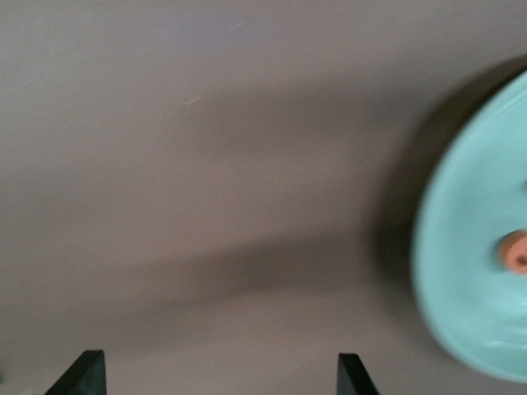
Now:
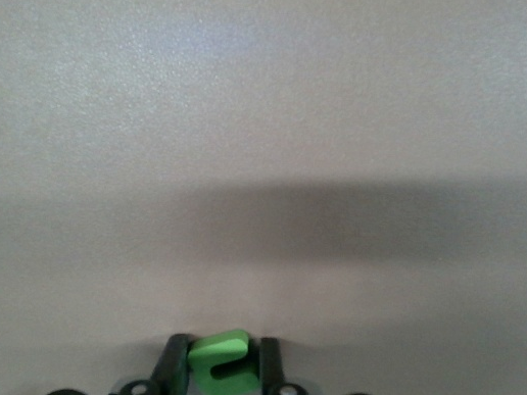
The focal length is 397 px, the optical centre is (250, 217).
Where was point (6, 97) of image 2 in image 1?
out of view
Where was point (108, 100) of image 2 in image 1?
out of view
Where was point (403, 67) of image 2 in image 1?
[2, 192]
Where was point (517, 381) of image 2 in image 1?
[154, 354]
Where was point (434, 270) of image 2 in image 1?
[75, 303]
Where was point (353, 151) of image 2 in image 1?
out of view
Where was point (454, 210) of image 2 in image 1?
[72, 268]
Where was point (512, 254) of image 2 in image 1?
[118, 286]
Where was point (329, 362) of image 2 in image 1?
[36, 365]
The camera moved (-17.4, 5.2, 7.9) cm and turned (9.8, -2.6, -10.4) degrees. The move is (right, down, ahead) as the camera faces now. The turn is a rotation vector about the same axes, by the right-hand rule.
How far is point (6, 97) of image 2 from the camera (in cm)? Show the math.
Same point in image 1: out of view, so can't triangulate
Estimated depth ~ 14.3 cm
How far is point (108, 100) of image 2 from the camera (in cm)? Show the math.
Same point in image 1: out of view, so can't triangulate
Estimated depth ~ 14.2 cm
